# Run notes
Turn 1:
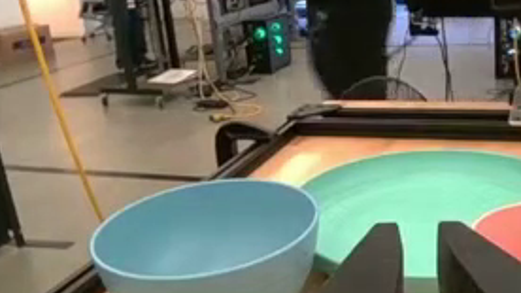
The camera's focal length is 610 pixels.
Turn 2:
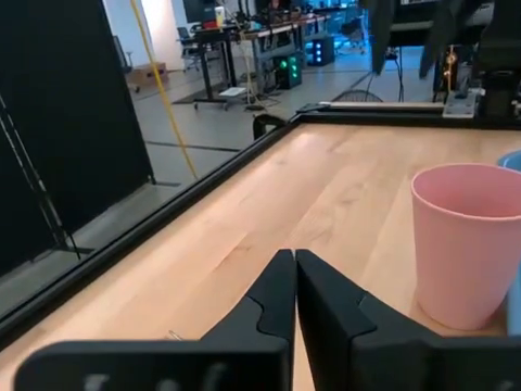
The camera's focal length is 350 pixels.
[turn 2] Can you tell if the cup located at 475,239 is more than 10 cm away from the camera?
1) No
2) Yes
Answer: 2) Yes
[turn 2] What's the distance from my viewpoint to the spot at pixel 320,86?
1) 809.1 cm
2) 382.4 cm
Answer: 2) 382.4 cm
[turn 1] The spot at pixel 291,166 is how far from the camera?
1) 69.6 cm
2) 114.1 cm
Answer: 1) 69.6 cm
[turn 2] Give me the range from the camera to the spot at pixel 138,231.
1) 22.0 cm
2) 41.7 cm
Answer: 2) 41.7 cm
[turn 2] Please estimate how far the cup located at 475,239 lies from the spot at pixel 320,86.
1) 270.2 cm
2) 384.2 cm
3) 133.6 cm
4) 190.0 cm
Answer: 2) 384.2 cm
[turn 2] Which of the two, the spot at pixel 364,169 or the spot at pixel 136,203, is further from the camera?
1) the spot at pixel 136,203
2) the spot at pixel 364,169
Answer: 1) the spot at pixel 136,203
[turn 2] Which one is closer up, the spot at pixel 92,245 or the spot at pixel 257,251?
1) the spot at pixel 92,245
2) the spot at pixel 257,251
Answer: 2) the spot at pixel 257,251
